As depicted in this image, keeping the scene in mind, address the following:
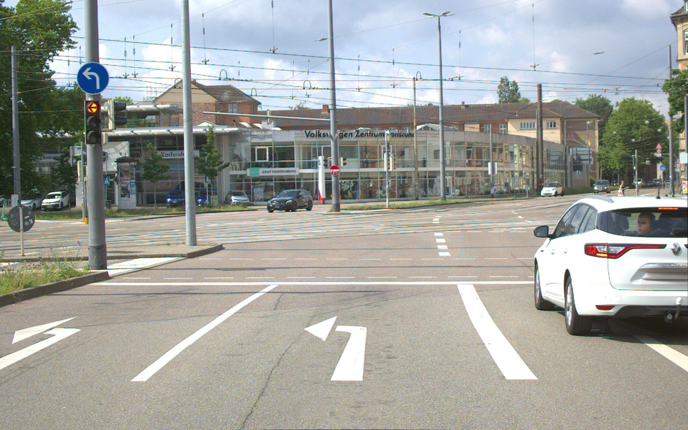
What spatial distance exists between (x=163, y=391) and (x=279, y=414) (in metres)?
1.18

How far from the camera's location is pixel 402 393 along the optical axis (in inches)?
357

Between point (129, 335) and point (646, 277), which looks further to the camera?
point (129, 335)

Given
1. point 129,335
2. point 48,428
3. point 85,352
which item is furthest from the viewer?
point 129,335

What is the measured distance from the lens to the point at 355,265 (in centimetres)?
2451

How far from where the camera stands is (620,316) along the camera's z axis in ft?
38.5

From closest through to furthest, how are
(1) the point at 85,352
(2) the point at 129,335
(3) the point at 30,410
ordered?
(3) the point at 30,410 → (1) the point at 85,352 → (2) the point at 129,335

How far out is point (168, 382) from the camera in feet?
31.3

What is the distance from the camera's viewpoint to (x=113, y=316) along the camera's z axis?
14.4 meters

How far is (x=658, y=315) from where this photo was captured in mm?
11656

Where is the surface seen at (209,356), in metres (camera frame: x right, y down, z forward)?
(-1.19, 1.29, 11.02)

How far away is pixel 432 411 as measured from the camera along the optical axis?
27.3 ft

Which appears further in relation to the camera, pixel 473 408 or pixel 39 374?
pixel 39 374

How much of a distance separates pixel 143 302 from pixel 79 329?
2989mm

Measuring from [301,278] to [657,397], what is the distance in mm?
12120

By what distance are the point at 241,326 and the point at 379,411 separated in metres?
5.22

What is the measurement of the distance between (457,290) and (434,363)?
7.67 meters

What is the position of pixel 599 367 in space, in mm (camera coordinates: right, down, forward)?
(2204, 1337, 10512)

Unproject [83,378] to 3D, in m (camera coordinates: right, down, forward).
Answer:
(-2.06, 1.33, 9.79)

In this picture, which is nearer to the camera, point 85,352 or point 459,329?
point 85,352

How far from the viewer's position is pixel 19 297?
1596 centimetres

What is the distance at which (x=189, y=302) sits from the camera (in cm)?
1613

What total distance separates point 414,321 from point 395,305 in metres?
1.81
